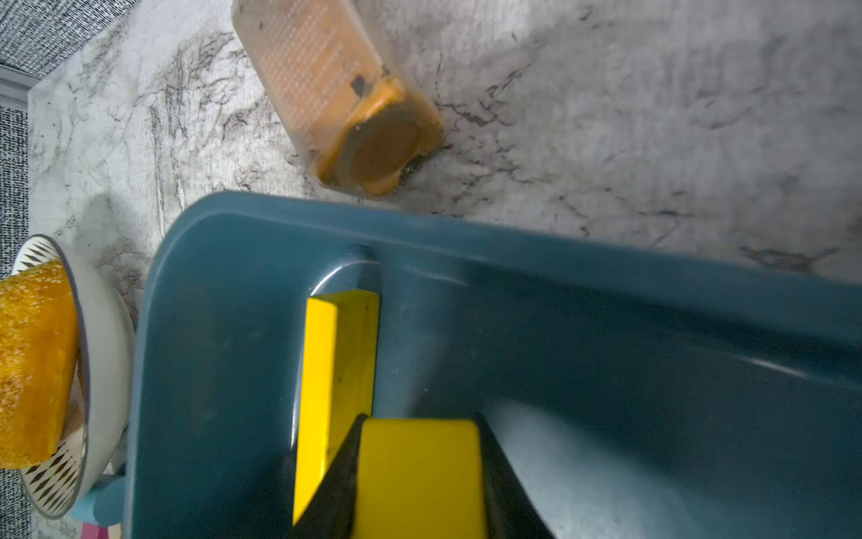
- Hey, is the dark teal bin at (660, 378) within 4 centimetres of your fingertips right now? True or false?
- False
